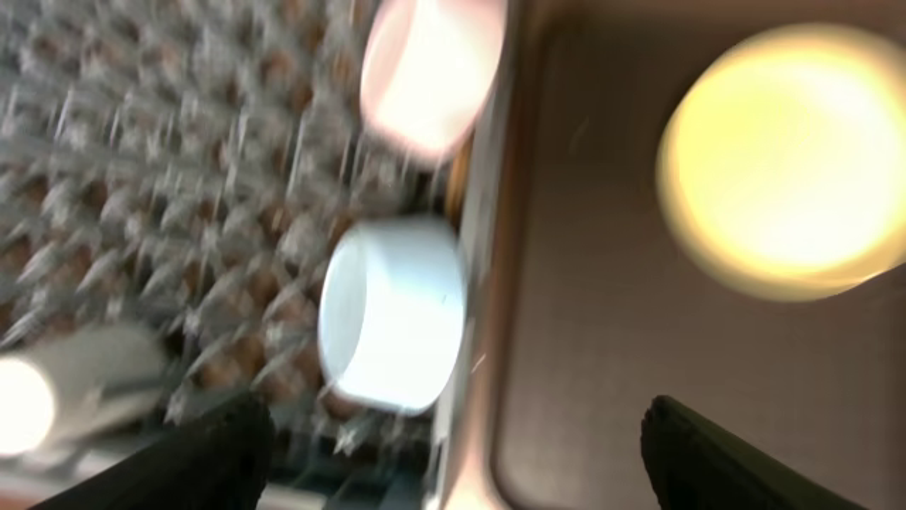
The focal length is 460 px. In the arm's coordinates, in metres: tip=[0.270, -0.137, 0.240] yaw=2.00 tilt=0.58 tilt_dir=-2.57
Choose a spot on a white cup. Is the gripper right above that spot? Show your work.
White cup: at (391, 319)
Spot straight below the gripper: (483, 341)
Error right in the picture ~ -0.043 m
Error up in the picture ~ 0.017 m
Picture right, in the arm's axes = (cos(yaw), sin(yaw)) = (cos(2.00), sin(2.00)) = (-0.416, 0.909)
Picture up, in the arm's axes = (-sin(yaw), cos(yaw)) = (-0.909, -0.416)
Move = error right * picture right + error up * picture up = -0.043 * (-0.416, 0.909) + 0.017 * (-0.909, -0.416) = (0.002, -0.046) m
Goal = tip + move = (0.270, -0.137) + (0.002, -0.046) = (0.272, -0.183) m
Distance to move = sqrt(0.002**2 + (-0.046)**2) = 0.046 m
Lined up (within 0.02 m)? 0.046 >= 0.02, so no
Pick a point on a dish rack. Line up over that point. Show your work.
Dish rack: at (196, 169)
Spot straight below the gripper: (483, 341)
Error right in the picture ~ -0.232 m
Error up in the picture ~ 0.132 m
Picture right, in the arm's axes = (cos(yaw), sin(yaw)) = (cos(2.00), sin(2.00)) = (-0.416, 0.909)
Picture up, in the arm's axes = (-sin(yaw), cos(yaw)) = (-0.909, -0.416)
Move = error right * picture right + error up * picture up = -0.232 * (-0.416, 0.909) + 0.132 * (-0.909, -0.416) = (-0.023, -0.266) m
Goal = tip + move = (0.270, -0.137) + (-0.023, -0.266) = (0.247, -0.403) m
Distance to move = sqrt((-0.023)**2 + (-0.266)**2) = 0.267 m
Lined up to begin with (within 0.02 m)? 0.267 >= 0.02, so no
